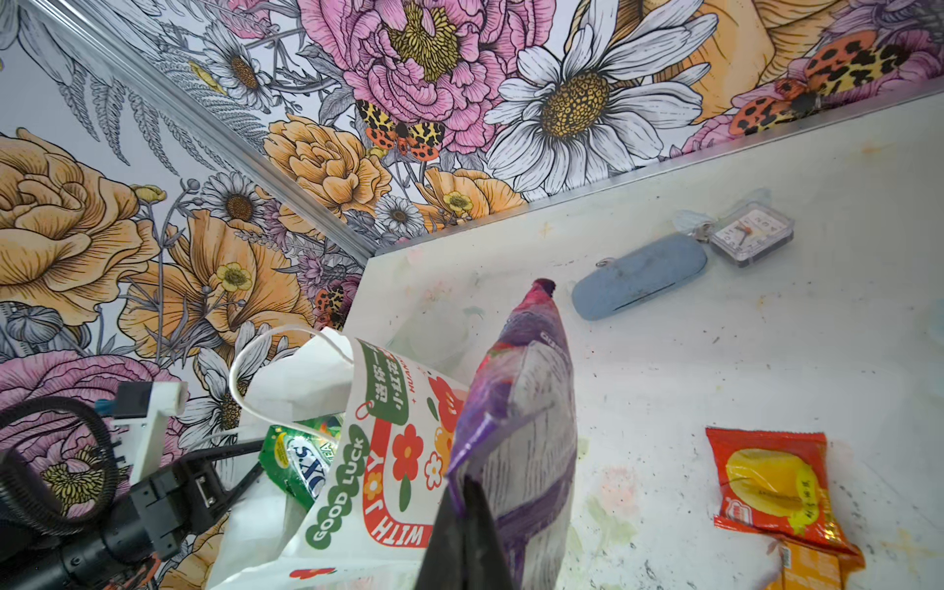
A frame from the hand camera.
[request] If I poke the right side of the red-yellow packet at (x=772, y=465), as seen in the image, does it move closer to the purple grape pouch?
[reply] yes
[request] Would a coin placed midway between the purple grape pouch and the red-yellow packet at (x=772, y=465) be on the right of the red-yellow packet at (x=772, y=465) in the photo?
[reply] no
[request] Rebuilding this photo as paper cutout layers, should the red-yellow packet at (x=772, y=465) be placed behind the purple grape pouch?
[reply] yes
